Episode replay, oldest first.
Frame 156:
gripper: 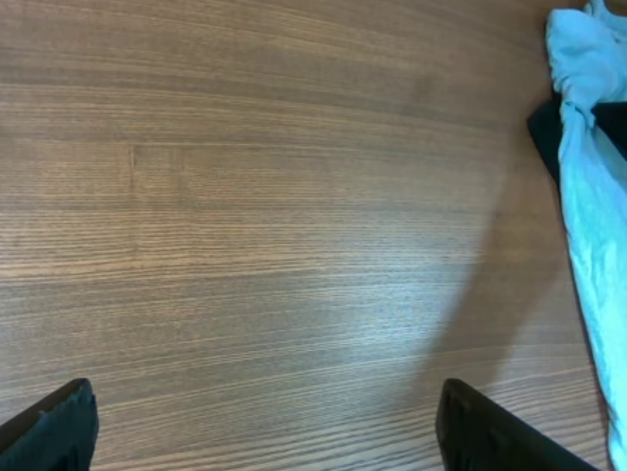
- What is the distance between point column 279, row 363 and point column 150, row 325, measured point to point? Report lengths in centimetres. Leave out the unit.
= 10.3
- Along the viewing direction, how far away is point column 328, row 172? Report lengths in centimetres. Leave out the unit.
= 41.0
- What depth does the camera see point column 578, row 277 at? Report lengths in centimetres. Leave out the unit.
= 54.2
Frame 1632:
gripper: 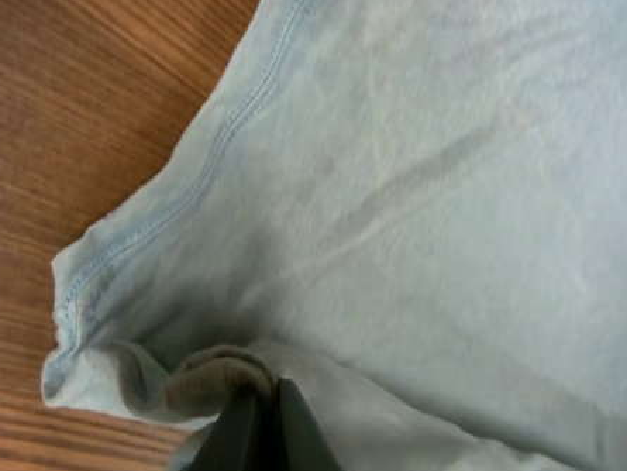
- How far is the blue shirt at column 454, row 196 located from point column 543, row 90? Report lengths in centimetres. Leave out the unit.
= 8.2
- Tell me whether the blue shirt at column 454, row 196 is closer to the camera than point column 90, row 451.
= No
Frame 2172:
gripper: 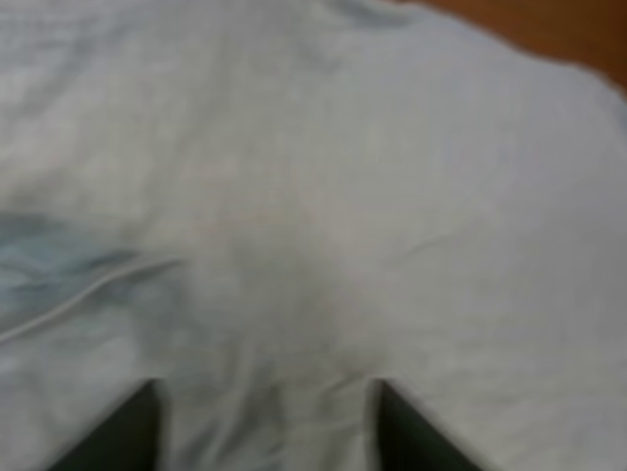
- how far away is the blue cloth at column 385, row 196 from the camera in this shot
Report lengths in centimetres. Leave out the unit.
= 20.4
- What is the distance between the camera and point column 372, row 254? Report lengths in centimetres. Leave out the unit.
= 19.4
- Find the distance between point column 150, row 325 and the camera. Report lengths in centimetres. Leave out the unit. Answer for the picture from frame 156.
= 31.0
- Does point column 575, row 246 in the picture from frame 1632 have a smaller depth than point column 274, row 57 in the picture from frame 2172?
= No
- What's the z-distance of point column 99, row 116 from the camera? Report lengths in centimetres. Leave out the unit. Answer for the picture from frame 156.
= 32.2
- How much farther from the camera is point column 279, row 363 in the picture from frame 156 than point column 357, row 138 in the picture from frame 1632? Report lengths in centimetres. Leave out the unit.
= 15.6
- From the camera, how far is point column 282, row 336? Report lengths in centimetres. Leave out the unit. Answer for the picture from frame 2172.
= 16.2
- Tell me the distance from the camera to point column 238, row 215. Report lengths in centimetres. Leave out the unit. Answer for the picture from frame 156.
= 36.0
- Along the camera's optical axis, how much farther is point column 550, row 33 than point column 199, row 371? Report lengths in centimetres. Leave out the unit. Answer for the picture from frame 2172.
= 18.2
